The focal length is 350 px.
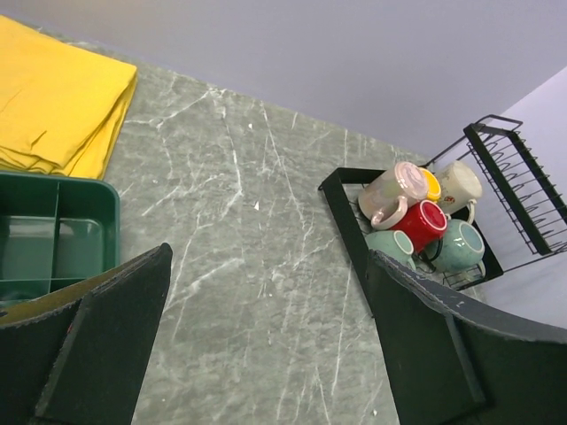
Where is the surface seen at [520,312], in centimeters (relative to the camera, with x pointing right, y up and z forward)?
(54.9, -22.6, 79.0)

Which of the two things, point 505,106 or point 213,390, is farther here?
point 505,106

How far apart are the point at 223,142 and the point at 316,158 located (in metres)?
0.219

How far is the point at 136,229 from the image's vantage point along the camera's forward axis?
1.630ft

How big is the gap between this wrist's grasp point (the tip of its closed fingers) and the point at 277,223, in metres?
0.479

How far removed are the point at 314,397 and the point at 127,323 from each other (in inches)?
18.42

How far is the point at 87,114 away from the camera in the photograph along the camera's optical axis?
509 millimetres

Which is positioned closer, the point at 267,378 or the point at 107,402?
the point at 107,402

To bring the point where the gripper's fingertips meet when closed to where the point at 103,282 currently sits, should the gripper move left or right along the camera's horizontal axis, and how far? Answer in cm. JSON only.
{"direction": "left", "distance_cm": 4.7}

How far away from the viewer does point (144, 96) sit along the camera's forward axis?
62.2 centimetres

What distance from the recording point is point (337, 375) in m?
0.537

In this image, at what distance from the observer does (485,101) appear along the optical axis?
2.824ft

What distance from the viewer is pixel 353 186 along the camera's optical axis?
2.555ft

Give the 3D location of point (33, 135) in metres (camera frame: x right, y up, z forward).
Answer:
(-0.331, 0.106, 0.456)

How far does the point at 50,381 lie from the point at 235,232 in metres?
0.502

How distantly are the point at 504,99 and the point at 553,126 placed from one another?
0.128m

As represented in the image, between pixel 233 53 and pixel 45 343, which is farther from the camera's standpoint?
pixel 233 53

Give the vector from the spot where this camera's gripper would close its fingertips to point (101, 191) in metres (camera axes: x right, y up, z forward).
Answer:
(-0.215, 0.046, 0.271)

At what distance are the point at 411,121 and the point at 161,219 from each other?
68.4 centimetres

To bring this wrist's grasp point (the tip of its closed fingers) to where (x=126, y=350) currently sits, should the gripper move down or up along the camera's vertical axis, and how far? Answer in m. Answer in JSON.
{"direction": "down", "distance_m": 0.025}

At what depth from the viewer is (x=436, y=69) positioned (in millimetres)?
759

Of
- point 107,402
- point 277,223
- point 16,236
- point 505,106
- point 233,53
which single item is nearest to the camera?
point 107,402

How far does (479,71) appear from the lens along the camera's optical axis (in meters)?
0.775

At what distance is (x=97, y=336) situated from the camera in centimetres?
9.1

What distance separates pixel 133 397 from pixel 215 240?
0.441 metres

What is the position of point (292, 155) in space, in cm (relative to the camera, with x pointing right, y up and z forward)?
(2.2, 12.6, 73.9)

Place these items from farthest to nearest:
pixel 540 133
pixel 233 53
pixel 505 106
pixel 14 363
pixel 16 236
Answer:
pixel 505 106
pixel 540 133
pixel 233 53
pixel 16 236
pixel 14 363
